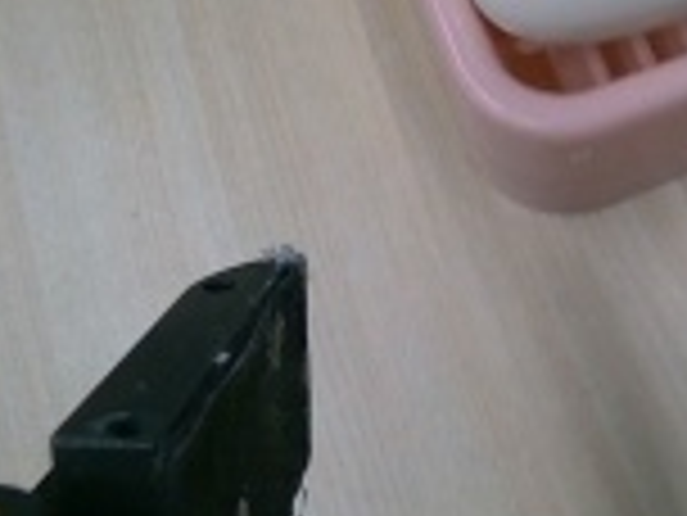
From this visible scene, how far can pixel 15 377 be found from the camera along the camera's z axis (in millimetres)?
202

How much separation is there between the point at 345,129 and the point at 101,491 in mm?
135

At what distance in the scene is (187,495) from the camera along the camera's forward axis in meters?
0.072

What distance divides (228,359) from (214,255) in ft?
0.386

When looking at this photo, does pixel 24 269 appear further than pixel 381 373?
Yes

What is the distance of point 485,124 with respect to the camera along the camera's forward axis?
158 mm

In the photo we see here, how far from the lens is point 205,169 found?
0.203 m

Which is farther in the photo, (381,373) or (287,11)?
(287,11)

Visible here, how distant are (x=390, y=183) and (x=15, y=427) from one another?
0.085 meters

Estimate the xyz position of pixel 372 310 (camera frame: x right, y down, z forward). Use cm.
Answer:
(0.6, 1.0, 18.6)

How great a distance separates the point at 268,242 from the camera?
0.195m

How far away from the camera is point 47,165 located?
213 millimetres

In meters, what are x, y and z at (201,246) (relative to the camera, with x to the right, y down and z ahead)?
(-0.027, -0.002, 0.199)

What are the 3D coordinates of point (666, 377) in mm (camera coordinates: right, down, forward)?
(57, 21, 168)

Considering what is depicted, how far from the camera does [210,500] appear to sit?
0.246 feet

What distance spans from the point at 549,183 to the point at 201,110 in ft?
0.251

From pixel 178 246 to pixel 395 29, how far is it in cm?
6.1

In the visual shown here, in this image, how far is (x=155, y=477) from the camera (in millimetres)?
69

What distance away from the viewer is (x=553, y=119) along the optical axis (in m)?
0.150

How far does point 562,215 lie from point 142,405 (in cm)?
12.1
